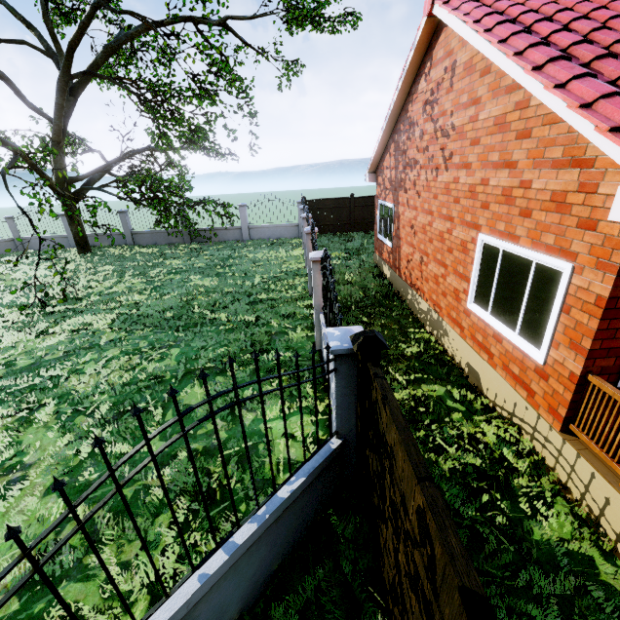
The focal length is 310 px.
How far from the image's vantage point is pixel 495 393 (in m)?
5.37

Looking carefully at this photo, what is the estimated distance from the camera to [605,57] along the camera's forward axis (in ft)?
12.0

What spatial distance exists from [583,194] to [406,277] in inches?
232

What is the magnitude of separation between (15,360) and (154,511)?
264 inches

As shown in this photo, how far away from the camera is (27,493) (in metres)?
4.59

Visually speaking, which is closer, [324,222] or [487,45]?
[487,45]

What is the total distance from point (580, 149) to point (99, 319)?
11.6 meters

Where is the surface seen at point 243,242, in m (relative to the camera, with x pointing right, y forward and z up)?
(-4.31, 20.11, 4.37)

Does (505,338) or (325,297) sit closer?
(505,338)

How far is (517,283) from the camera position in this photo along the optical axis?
4.69 m

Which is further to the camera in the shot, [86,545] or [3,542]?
[3,542]

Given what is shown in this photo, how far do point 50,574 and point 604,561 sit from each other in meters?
6.14

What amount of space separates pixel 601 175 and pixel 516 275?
66.1 inches

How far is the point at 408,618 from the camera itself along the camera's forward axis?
7.32 ft

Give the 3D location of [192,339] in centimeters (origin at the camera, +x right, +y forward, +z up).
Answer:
(-320, 847, -81)

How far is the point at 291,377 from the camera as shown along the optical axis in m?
6.50

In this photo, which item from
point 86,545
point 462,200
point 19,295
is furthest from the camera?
point 19,295

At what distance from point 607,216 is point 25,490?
8.29 metres

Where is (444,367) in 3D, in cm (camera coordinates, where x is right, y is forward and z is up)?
(284, 661, -121)

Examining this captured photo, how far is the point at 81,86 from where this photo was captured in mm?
16600

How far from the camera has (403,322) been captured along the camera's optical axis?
28.0 feet

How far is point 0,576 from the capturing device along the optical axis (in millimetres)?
1529

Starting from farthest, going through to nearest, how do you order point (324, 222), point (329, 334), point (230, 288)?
point (324, 222) > point (230, 288) > point (329, 334)
